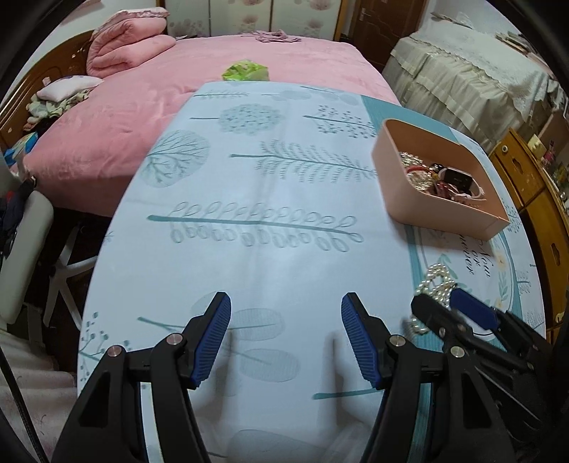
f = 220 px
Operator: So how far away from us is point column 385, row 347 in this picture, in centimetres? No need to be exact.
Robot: 7
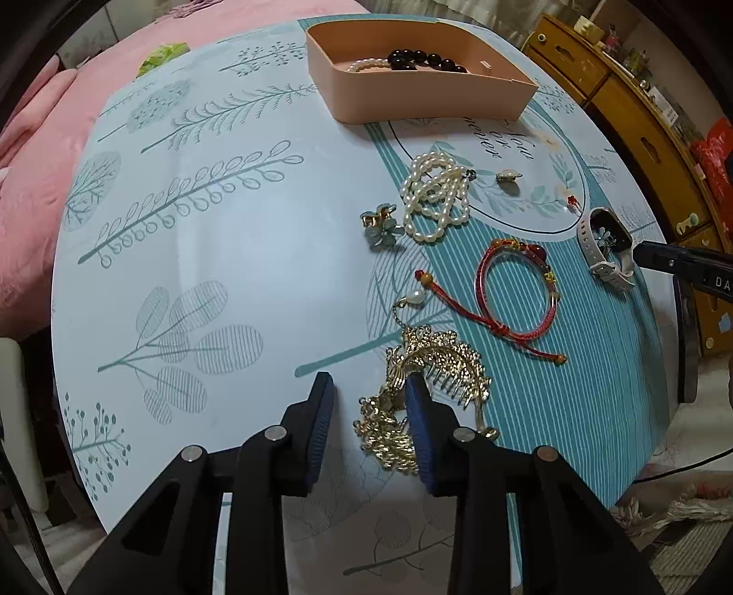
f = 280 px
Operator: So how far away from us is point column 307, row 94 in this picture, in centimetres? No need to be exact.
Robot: 18
